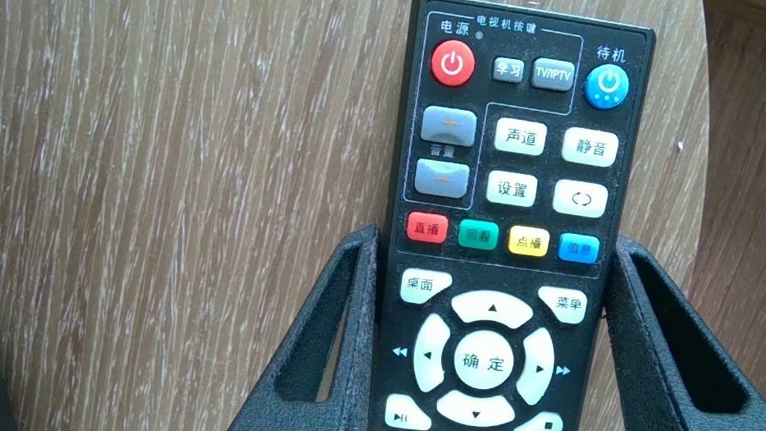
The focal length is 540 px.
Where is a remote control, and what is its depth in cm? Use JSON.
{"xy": [522, 94], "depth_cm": 10.8}
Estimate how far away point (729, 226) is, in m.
0.24
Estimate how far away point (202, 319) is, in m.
0.14
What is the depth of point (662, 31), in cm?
12.6
